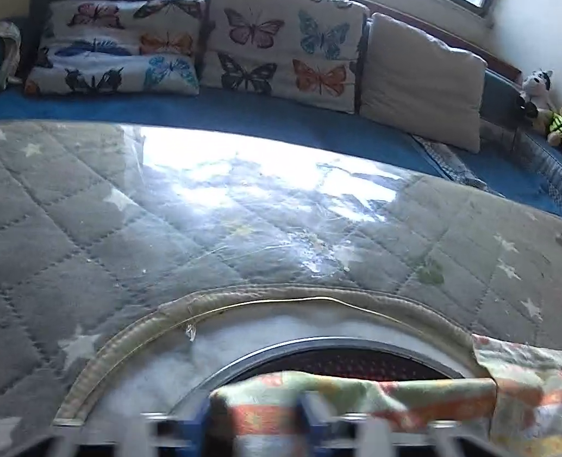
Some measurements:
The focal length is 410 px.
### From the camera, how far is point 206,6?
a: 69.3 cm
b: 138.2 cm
b

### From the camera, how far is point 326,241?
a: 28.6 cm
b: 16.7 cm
a

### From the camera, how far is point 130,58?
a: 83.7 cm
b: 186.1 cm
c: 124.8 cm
c

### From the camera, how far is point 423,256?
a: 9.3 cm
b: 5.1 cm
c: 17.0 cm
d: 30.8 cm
d

